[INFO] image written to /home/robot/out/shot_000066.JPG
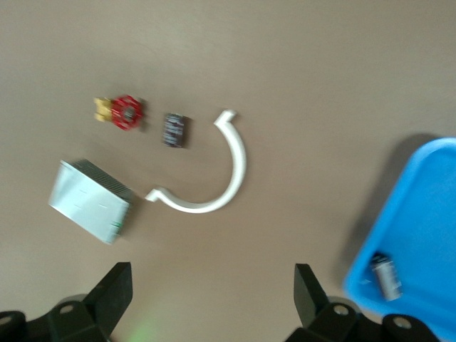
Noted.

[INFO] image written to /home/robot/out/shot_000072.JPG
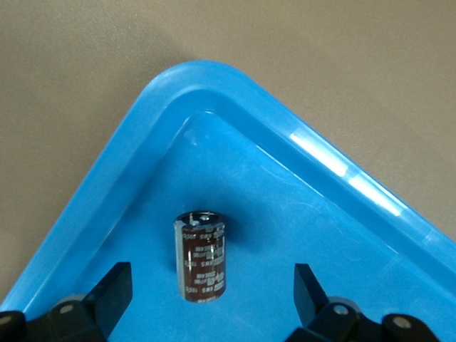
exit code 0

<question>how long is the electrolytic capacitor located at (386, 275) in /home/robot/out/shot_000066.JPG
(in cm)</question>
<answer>6.7</answer>
